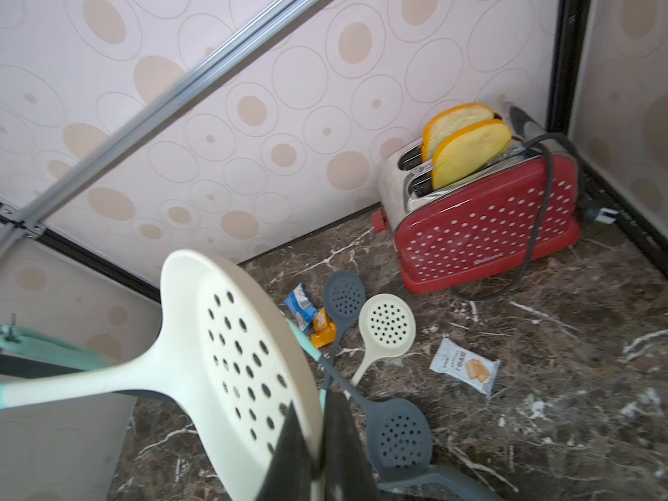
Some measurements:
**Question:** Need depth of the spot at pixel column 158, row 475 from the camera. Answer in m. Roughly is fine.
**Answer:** About 0.59 m from the camera.

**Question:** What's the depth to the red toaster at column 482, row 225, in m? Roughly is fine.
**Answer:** It's 0.41 m away.

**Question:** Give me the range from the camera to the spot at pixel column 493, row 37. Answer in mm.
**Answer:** Around 498 mm.

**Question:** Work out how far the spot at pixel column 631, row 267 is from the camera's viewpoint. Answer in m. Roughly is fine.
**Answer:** It's 0.42 m away.

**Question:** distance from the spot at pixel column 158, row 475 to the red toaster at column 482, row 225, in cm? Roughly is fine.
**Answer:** Estimated: 78 cm.

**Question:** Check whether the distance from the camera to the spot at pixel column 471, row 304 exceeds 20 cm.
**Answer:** yes

